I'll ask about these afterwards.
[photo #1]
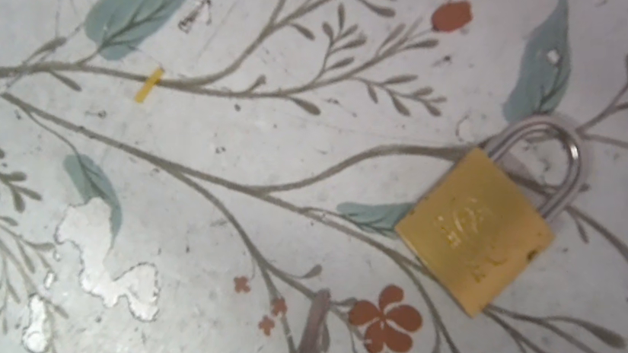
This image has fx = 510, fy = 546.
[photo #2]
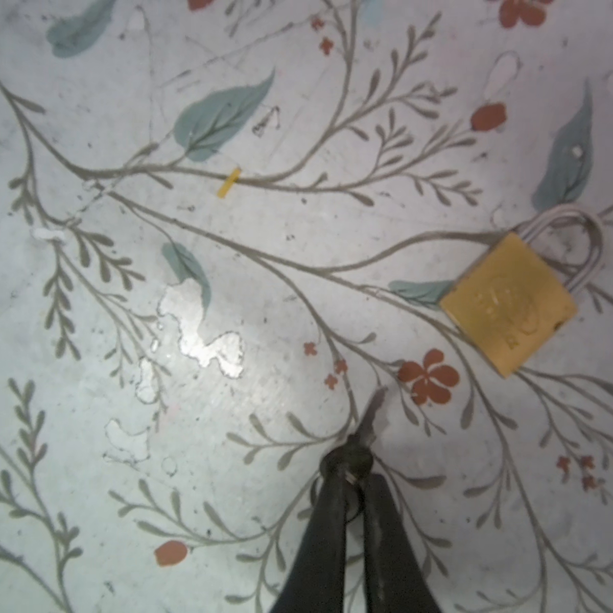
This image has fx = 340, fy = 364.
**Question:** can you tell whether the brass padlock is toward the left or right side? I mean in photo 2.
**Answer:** right

